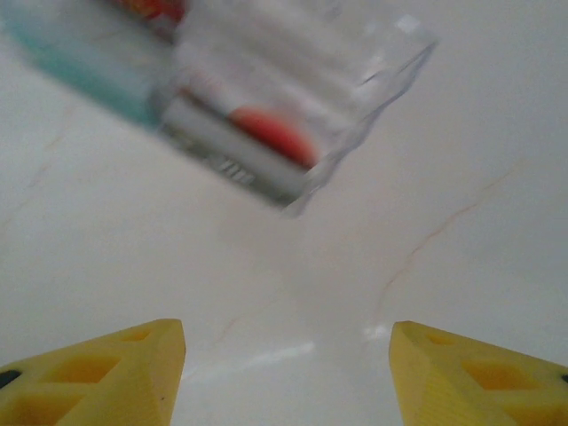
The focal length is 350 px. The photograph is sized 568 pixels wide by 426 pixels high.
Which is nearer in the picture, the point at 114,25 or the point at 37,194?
the point at 114,25

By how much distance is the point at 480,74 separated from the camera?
9.55 inches

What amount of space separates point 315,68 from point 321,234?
114mm

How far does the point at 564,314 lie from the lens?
0.891 ft

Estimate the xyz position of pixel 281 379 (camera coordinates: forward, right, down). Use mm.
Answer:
(262, 0, 126)

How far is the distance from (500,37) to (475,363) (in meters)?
0.255

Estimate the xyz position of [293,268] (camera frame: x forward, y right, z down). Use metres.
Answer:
(0.252, 0.008, 0.040)

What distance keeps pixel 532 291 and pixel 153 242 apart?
287mm

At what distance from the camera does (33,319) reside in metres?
0.243

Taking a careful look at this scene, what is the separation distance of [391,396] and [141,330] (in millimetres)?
250

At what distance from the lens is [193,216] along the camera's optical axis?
0.242m

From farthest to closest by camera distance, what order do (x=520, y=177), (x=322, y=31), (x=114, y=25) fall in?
(x=520, y=177) → (x=322, y=31) → (x=114, y=25)

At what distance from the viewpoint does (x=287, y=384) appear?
0.263 metres

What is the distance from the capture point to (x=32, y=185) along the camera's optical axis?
231 mm

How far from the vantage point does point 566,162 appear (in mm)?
256

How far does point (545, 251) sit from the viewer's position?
0.865ft

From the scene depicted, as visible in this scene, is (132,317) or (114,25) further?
(132,317)
